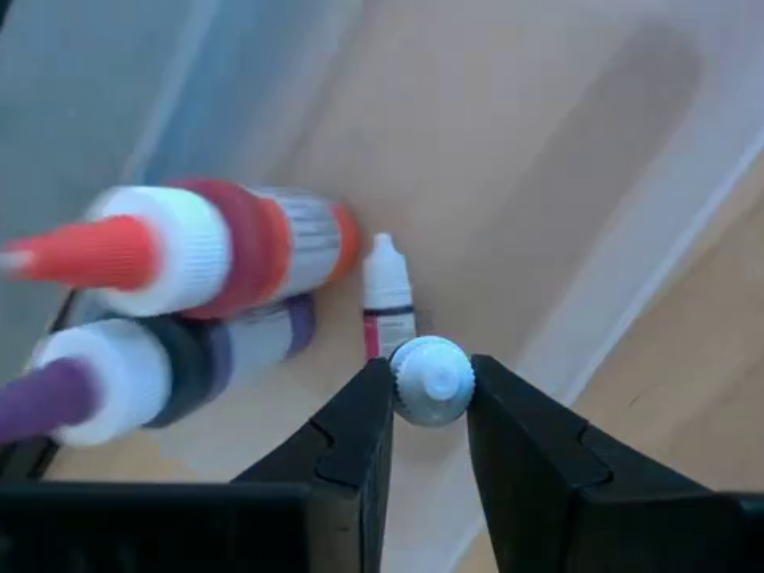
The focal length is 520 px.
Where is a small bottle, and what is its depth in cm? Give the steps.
Pixel: (389, 315)
Endpoints: (364, 296), (411, 292)
Size in pixels = sqrt((411 - 364)^2 + (296 - 292)^2) = 47 px
Actual size: about 1.6 cm
Depth = focal length * actual size / size in pixels = 520 * 1.6 / 47 = 17.7 cm
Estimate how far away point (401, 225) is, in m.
0.182
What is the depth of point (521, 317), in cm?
17.5
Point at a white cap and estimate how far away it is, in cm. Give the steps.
Pixel: (432, 368)
Endpoints: (432, 336), (432, 425)
Size in pixels = 425 - 336 = 89 px
Actual size: about 1.6 cm
Depth = focal length * actual size / size in pixels = 520 * 1.6 / 89 = 9.3 cm
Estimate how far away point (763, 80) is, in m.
0.147
